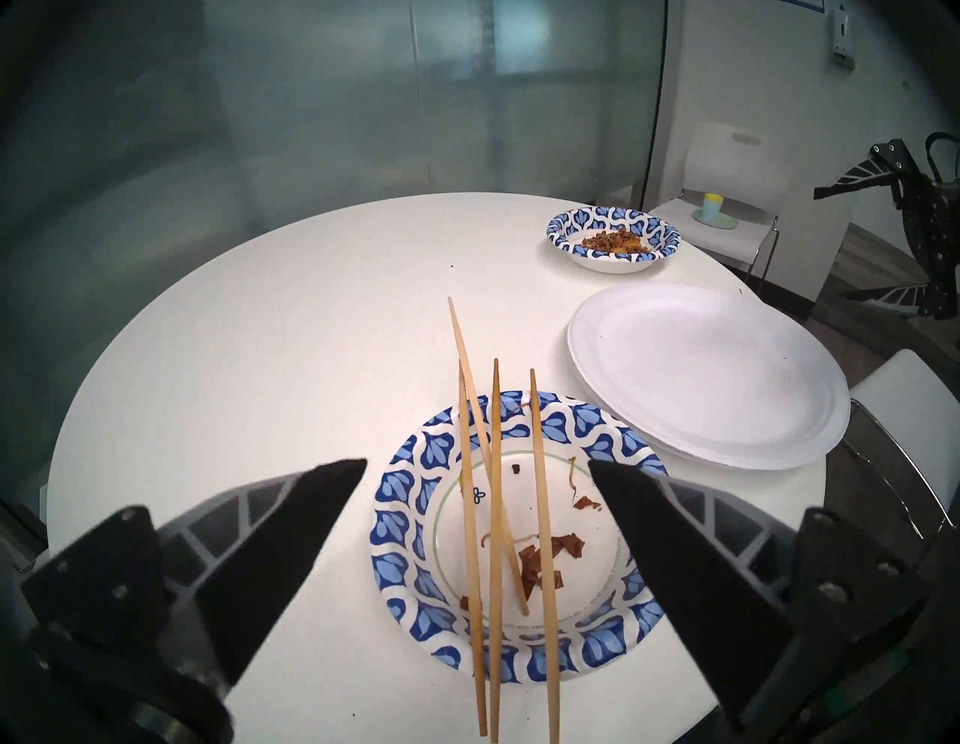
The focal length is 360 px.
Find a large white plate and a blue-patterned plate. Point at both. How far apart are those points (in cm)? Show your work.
Large white plate: at (708, 370), depth ≈ 32.1 cm
Blue-patterned plate: at (581, 223), depth ≈ 55.0 cm
Difference in the image plane ≈ 23.3 cm
Depth difference = 55.0 - 32.1 = 22.9 cm
Total distance = √(difference in the image plane² + depth difference²) = √(23.3² + 22.9²) = 32.7 cm
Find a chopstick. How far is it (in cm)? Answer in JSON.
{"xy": [465, 414], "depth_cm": 25.6}
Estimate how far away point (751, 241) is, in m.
1.222
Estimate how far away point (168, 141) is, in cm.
52.9
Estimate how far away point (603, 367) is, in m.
0.328
